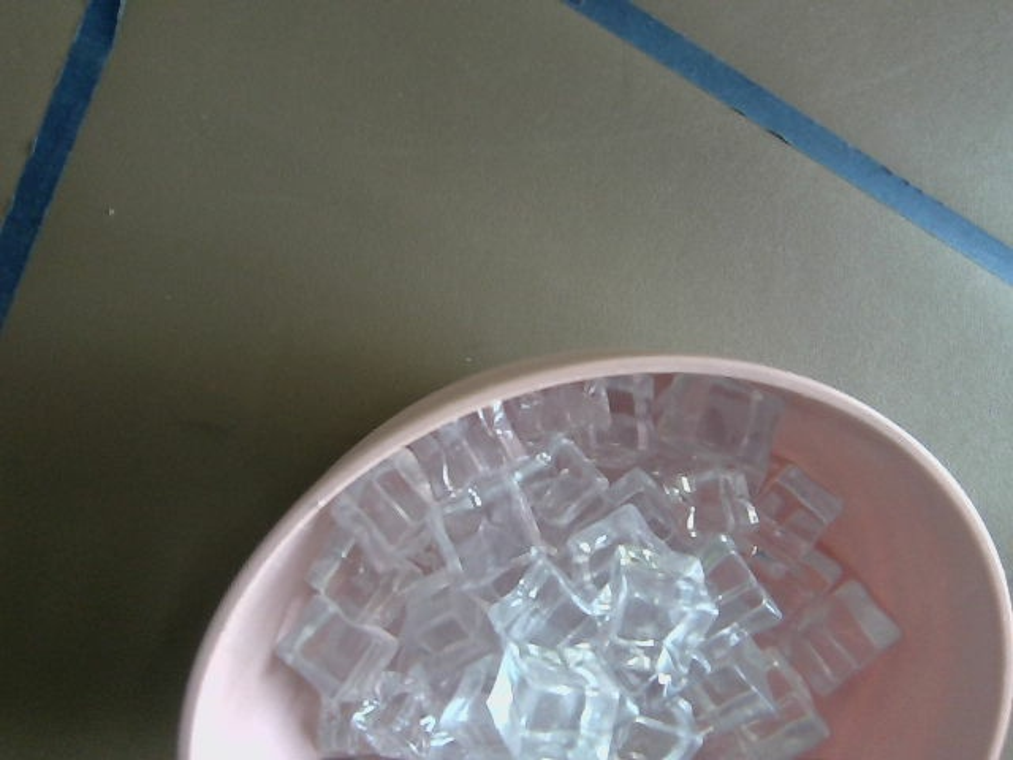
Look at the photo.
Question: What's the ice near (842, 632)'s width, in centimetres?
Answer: about 3.0 centimetres

